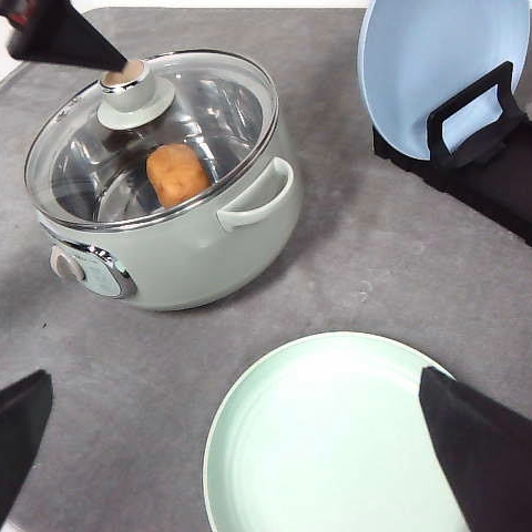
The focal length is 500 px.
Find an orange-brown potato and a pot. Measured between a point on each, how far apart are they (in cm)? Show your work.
Orange-brown potato: pixel (175, 171), depth ≈ 47.2 cm
Pot: pixel (143, 254), depth ≈ 40.2 cm
Gap in the image plane ≈ 8.2 cm
Depth gap = 47.2 - 40.2 = 7.0 cm
Total distance = sqrt(gap in the image plane^2 + depth gap^2) = sqrt(8.2^2 + 7.0^2) = 10.8 cm
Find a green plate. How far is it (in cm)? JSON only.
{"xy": [318, 443], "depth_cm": 37.4}
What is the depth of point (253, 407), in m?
0.399
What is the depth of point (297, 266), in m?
0.488
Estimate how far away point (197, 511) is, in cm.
37.4
